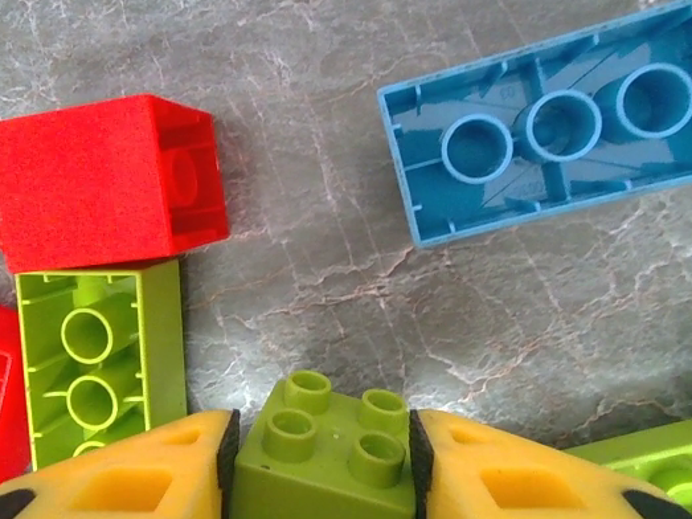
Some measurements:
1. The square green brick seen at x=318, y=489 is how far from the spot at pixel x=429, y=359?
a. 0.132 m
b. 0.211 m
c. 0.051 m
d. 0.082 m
c
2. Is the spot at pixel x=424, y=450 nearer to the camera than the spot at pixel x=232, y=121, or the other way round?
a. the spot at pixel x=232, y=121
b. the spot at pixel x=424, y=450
b
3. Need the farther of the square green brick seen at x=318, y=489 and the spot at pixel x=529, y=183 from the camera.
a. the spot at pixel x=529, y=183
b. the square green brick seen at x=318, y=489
a
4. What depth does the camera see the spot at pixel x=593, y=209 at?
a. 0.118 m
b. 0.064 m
a
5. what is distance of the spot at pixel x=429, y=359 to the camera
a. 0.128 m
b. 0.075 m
a
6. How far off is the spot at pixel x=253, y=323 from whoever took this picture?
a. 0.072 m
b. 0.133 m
b
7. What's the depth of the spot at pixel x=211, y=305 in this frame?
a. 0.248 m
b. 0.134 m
b
